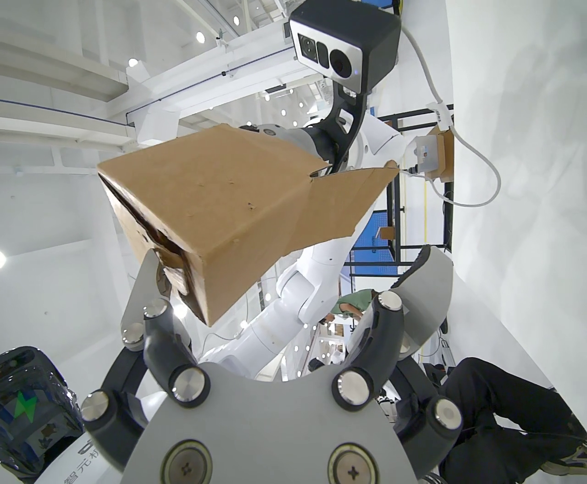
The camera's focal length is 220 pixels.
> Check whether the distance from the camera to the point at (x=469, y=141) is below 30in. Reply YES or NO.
YES
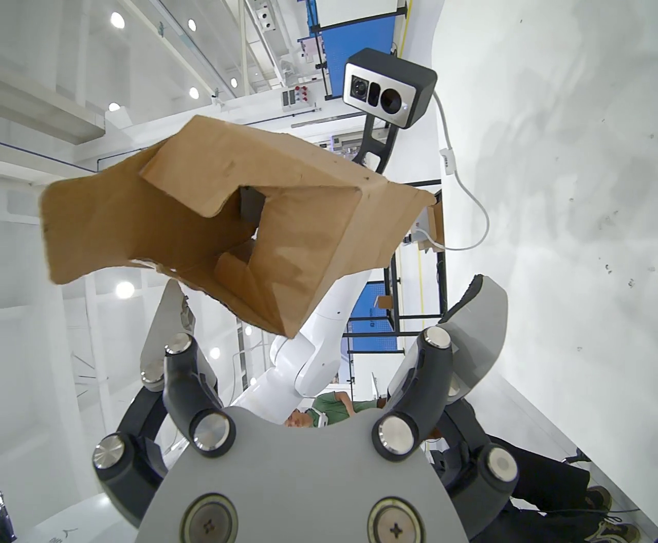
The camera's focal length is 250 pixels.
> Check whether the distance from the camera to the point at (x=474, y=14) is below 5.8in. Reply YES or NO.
NO
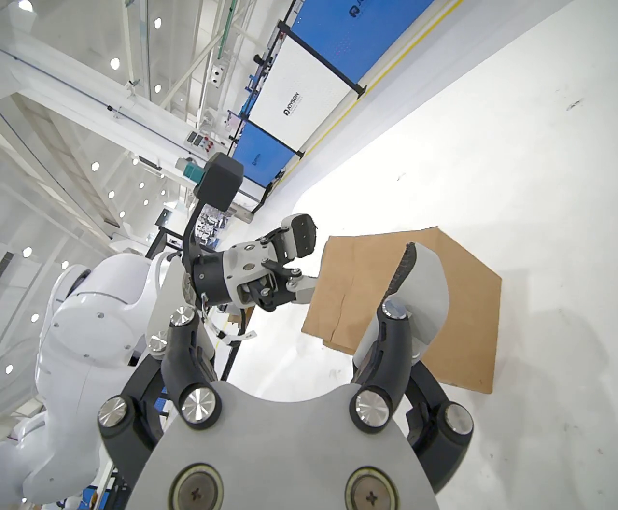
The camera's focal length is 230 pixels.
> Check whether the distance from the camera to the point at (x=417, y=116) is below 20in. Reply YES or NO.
YES
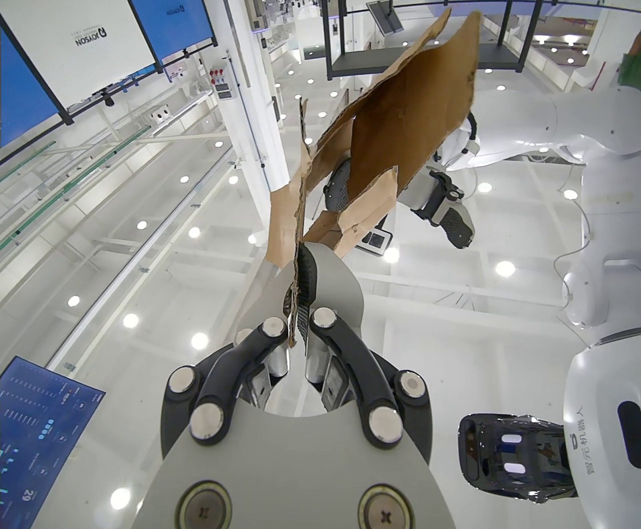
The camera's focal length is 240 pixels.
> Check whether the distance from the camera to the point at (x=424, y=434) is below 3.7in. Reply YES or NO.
YES
